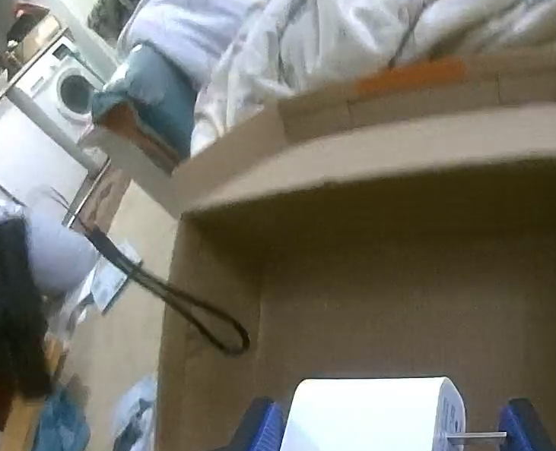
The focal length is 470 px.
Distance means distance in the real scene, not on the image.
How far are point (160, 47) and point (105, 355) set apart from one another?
3.891 ft

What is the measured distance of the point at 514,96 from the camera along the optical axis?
1.149 feet

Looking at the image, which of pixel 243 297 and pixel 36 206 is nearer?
pixel 243 297

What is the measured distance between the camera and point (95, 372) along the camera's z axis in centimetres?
148.2

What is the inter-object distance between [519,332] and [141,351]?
50.98 inches

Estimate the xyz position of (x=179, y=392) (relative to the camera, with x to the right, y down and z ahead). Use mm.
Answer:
(-73, 113, 312)

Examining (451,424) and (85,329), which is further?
(85,329)

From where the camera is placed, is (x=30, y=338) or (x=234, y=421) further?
(x=234, y=421)

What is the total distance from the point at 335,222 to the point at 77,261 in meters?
1.92

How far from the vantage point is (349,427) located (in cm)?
10.2

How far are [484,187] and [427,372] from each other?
0.14 metres

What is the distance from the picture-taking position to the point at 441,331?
303 millimetres

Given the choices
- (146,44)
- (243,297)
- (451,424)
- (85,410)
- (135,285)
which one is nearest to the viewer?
(451,424)

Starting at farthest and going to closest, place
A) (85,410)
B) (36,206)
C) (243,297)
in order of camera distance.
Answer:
(36,206) → (85,410) → (243,297)

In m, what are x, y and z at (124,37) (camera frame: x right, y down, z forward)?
(-0.308, -0.359, 0.815)

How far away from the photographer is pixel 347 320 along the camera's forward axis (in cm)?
35.0

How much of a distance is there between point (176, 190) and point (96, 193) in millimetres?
2482

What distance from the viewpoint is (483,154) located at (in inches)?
9.12

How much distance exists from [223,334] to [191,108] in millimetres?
391

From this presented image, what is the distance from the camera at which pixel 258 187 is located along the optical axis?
1.072ft

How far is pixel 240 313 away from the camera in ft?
1.24

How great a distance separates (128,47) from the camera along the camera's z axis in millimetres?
670

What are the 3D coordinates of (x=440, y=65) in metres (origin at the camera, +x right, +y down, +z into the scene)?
(0.135, -0.145, 0.379)
